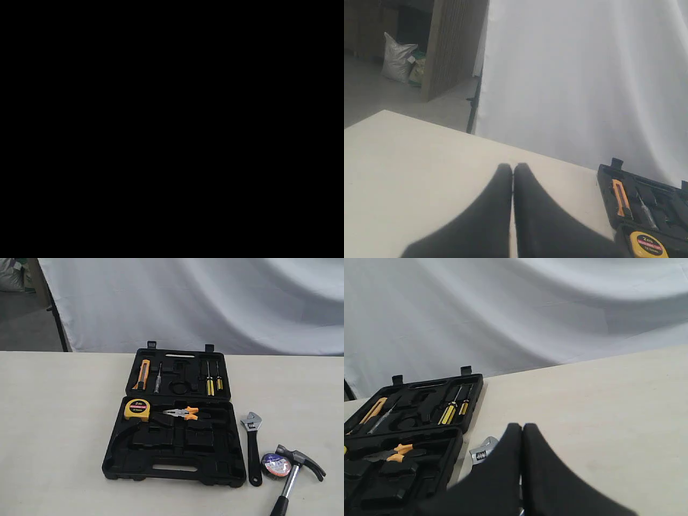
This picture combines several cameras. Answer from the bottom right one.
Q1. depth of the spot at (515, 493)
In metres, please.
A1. 0.063

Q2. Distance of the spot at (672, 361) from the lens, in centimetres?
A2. 58.3

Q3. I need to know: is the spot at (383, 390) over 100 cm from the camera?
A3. No.

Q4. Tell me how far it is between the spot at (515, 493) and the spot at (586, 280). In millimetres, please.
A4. 711

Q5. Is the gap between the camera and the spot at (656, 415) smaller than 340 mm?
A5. No.

